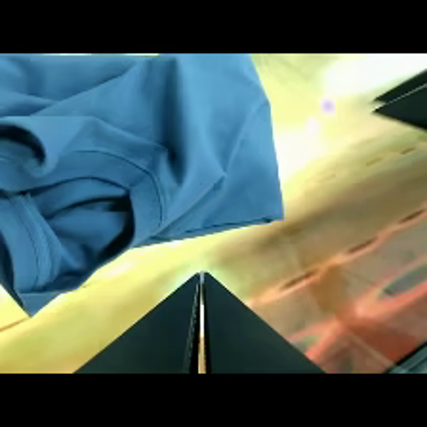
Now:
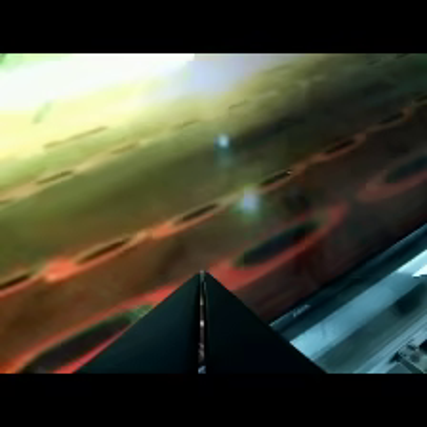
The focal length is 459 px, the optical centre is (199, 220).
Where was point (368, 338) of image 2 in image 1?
out of view
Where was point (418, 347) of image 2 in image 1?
out of view
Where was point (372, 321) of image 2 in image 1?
out of view
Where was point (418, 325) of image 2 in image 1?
out of view
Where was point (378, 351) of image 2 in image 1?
out of view
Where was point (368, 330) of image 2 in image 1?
out of view
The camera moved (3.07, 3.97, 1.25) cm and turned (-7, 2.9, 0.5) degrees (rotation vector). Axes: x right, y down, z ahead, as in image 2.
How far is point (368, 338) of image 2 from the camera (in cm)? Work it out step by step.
Match in image 1: out of view, so can't triangulate
Depth by eye ≈ 62.2 cm
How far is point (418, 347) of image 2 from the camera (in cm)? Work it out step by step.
Match in image 1: out of view, so can't triangulate
Depth by eye ≈ 65.4 cm
